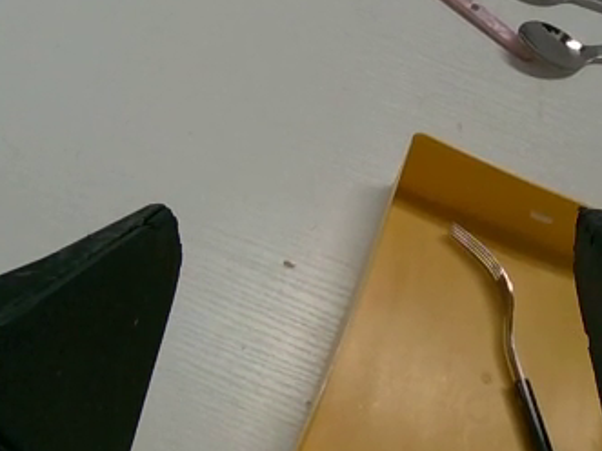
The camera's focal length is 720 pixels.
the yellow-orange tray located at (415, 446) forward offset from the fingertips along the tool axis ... 36 mm
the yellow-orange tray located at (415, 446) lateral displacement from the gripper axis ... right 14 mm
